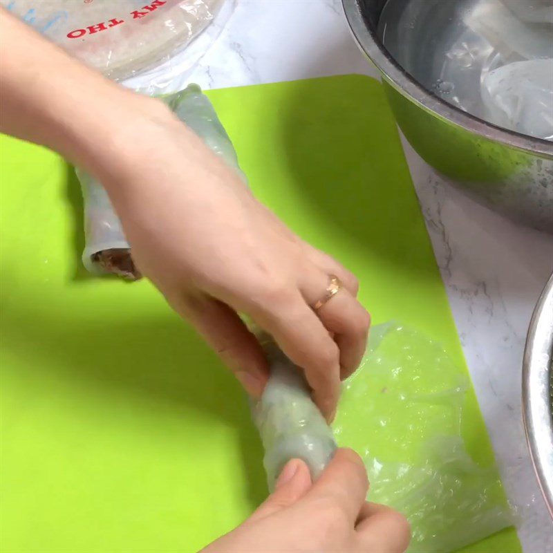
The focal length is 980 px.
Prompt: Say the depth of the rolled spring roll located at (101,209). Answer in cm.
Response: ~56.5cm

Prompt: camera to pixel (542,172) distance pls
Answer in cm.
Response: ~47.0cm

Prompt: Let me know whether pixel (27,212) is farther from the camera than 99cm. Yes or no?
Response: no

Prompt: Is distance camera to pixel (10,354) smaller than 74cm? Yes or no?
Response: yes

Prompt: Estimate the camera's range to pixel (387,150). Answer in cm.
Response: ~61.5cm

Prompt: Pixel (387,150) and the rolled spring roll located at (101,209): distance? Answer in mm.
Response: ~182mm

